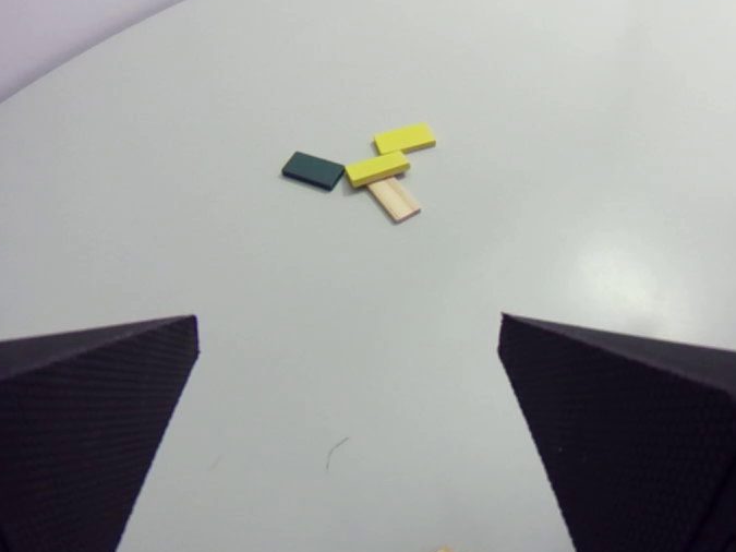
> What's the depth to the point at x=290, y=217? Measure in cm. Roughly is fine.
Estimated at 33 centimetres.
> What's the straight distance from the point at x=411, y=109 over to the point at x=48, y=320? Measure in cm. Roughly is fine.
It's about 32 centimetres.
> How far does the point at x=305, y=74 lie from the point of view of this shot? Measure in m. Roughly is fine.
It's about 0.41 metres away.
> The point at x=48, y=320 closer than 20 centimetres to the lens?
no
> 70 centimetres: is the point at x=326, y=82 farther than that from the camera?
no
